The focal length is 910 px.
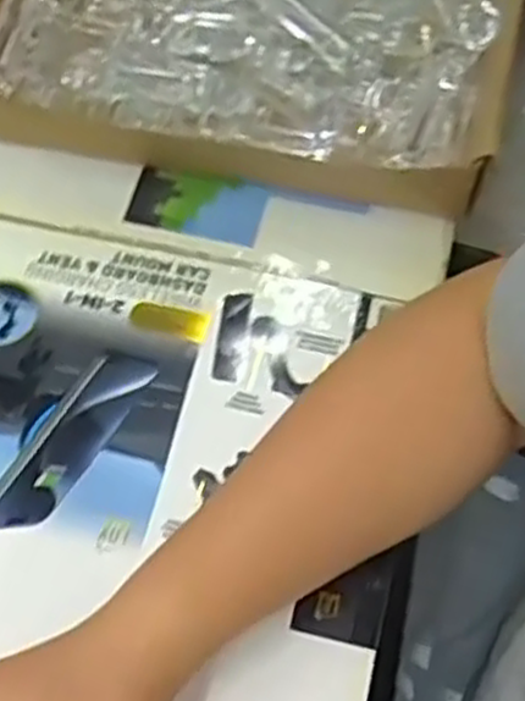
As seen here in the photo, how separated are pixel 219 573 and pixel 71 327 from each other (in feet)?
0.605

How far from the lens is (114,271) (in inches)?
19.98

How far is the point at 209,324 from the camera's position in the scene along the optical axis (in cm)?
48.9

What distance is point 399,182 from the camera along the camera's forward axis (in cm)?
48.4

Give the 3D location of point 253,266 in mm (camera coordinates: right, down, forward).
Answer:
(-5, -46, 506)

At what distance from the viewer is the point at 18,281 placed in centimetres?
50.6

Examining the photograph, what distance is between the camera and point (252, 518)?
37.9cm

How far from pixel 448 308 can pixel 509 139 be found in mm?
413

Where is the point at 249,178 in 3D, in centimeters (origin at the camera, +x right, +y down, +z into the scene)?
(-0.8, -9.6, 51.2)

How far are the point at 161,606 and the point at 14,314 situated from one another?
0.208 m

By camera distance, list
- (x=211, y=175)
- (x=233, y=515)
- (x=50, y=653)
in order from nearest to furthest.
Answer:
(x=50, y=653) → (x=233, y=515) → (x=211, y=175)

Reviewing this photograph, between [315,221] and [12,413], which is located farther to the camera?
[315,221]

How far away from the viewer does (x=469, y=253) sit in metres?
0.627

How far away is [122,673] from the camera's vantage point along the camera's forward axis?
32.3 centimetres

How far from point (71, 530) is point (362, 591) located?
142mm

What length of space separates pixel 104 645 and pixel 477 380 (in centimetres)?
19.1

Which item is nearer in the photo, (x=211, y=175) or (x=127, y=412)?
(x=127, y=412)

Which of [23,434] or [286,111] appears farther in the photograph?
[286,111]

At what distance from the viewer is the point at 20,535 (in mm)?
440

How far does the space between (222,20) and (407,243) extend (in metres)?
0.165

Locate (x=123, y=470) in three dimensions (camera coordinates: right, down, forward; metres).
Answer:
(-0.070, 0.060, 0.453)

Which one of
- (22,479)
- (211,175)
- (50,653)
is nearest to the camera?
(50,653)

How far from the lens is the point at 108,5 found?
1.826ft
